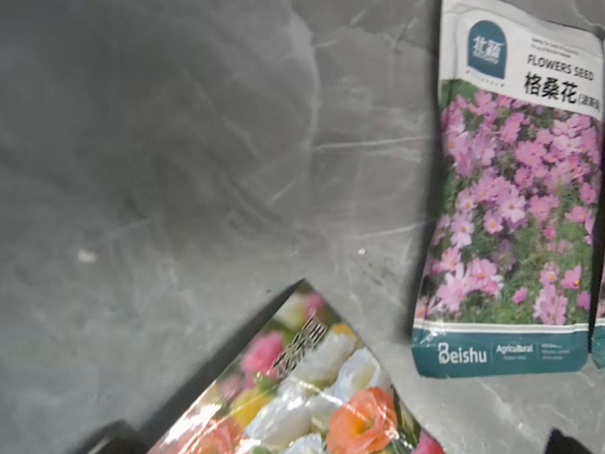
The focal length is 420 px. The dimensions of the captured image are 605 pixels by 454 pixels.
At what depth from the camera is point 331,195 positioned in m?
0.18

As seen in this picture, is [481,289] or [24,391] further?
[481,289]

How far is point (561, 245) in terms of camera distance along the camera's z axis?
0.698 ft

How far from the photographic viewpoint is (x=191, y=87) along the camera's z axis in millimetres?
169

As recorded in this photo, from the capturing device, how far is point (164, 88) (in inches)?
6.59

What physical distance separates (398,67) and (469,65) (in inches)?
1.40

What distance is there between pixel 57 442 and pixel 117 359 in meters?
0.03

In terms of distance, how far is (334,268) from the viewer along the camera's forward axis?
0.19m

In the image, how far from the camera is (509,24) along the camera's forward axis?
0.647ft

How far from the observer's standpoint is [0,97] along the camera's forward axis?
0.16 meters

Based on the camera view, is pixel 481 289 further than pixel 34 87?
Yes

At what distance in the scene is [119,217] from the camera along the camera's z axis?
0.17 m

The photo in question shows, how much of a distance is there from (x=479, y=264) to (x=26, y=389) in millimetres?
188

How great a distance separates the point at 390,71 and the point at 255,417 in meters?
0.15

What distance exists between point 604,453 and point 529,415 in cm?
6.5

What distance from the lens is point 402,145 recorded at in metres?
0.19

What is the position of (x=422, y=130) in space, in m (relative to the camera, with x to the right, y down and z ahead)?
(0.057, -0.043, 0.194)

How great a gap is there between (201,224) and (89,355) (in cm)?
5.9

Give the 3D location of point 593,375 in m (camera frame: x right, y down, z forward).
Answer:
(0.170, 0.081, 0.228)

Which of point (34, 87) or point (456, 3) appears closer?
point (34, 87)

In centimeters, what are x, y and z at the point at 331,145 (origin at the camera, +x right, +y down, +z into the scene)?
(1.4, -3.3, 18.3)
